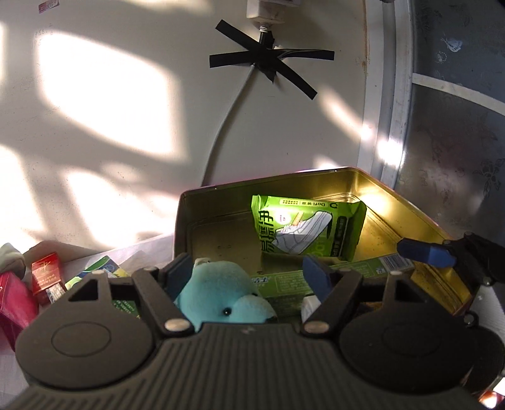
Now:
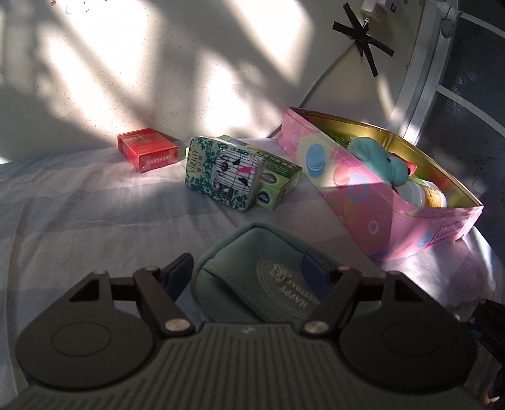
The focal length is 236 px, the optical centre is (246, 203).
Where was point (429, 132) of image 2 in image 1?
[416, 143]
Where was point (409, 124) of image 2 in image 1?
[387, 139]
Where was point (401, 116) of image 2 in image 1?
[373, 132]
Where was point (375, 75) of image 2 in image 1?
[312, 95]
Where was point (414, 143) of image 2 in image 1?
[399, 166]
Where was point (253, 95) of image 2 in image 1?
[136, 193]
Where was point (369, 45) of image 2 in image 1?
[284, 60]
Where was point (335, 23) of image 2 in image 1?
[212, 57]
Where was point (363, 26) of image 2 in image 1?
[260, 40]
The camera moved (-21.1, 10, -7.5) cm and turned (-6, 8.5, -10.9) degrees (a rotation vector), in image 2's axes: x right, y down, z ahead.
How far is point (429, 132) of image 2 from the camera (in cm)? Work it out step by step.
Same point in image 1: (416, 143)
Lens distortion: too large to triangulate
Depth: about 51.2 cm
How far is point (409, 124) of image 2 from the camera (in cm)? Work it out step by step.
Same point in image 1: (387, 139)
Lens distortion: too large to triangulate
Depth: about 55.6 cm
